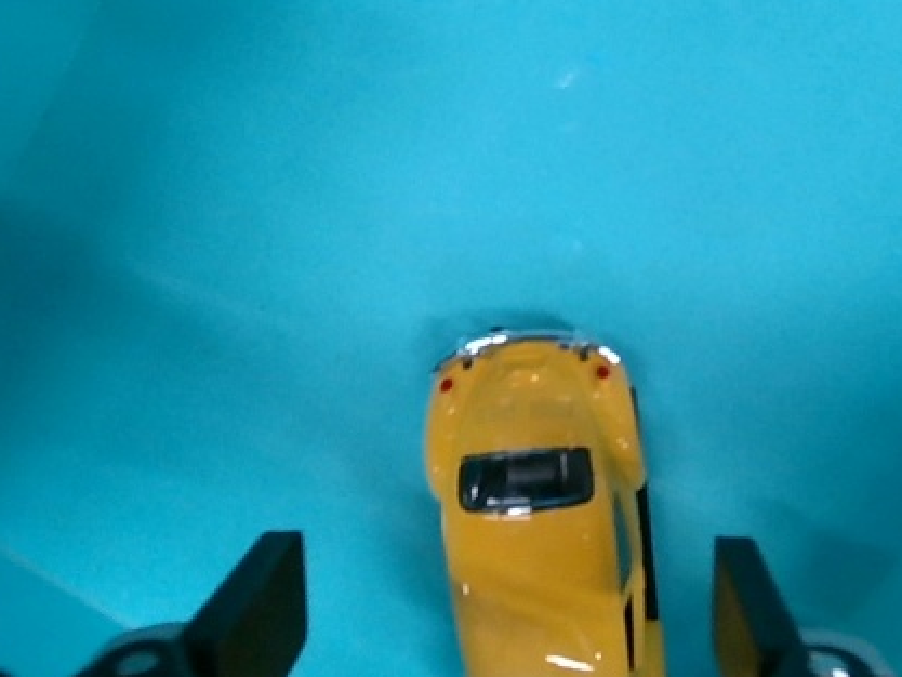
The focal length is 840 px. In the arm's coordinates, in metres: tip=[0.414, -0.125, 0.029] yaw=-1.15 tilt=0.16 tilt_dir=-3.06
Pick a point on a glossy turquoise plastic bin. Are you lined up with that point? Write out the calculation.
Glossy turquoise plastic bin: pixel (781, 65)
Spot straight below the gripper: (516, 556)
Offset right in the image ≈ 0.054 m
Offset up in the image ≈ 0.094 m
Image right, in the arm's axes = (cos(yaw), sin(yaw)) = (cos(-1.15), sin(-1.15)) = (0.408, -0.913)
Image up, in the arm's axes = (-sin(yaw), cos(yaw)) = (0.913, 0.408)
Move = offset right · image right + offset up · image up = 0.054 · (0.408, -0.913) + 0.094 · (0.913, 0.408) = (0.108, -0.011) m
New position = tip + move = (0.414, -0.125) + (0.108, -0.011) = (0.522, -0.136) m
Length of the move = √(0.108² + (-0.011)²) = 0.109 m
Lined up (within 0.02 m)? 0.109 ≥ 0.02, so no
